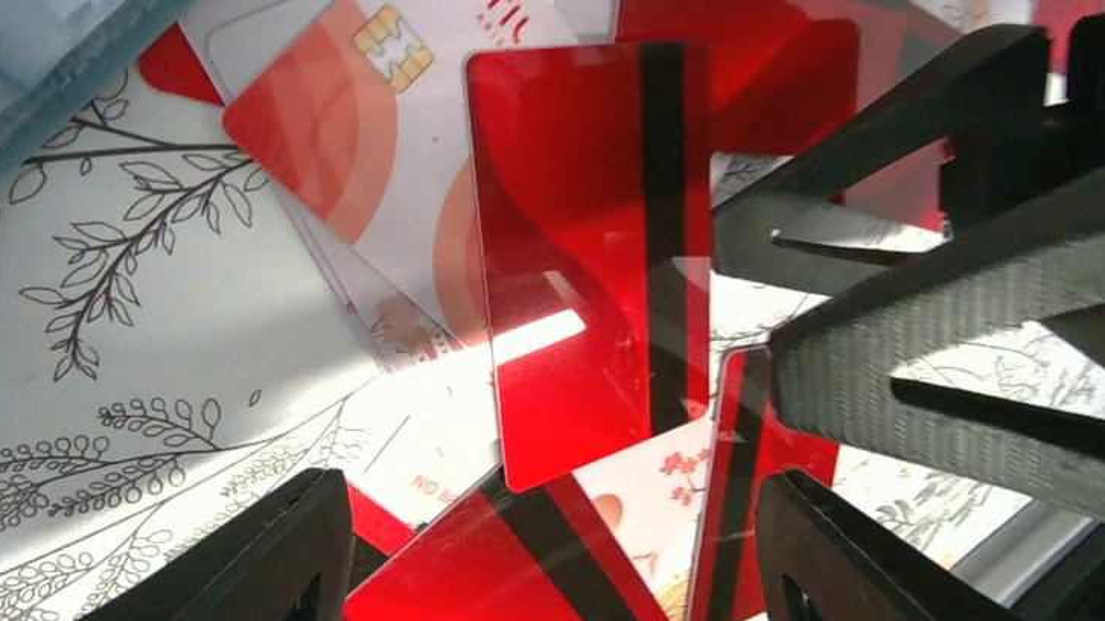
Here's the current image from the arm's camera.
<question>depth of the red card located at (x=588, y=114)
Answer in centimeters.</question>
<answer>12.6 centimeters</answer>
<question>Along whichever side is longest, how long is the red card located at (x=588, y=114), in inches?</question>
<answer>3.4 inches</answer>
